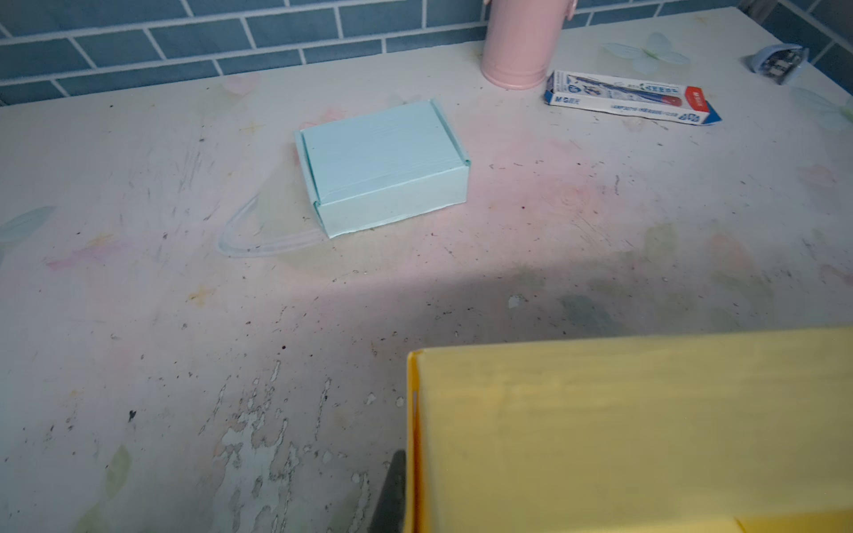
What does the light blue box @ x=386, y=163 measure across in millimeters?
Answer: about 155mm
What distance is the light blue box @ x=386, y=163 from the camera at in millimeters?
Answer: about 292mm
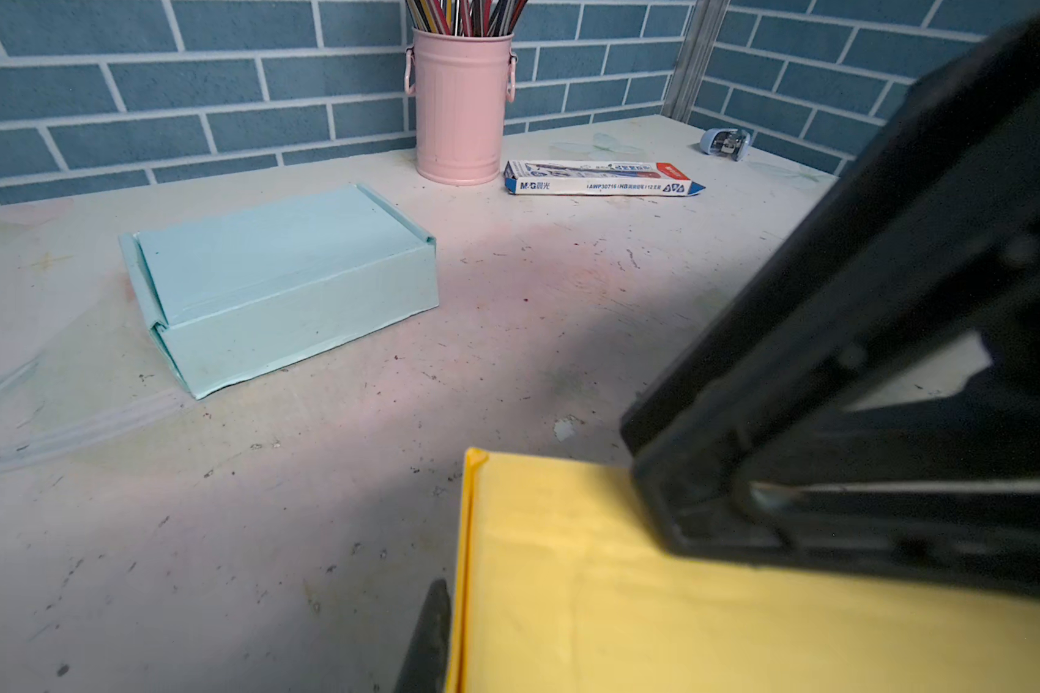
What does the box @ x=266, y=284 measure across in millimeters?
Answer: about 154mm
What distance is the box @ x=266, y=284 from the camera at in millimeters?
Answer: about 217mm
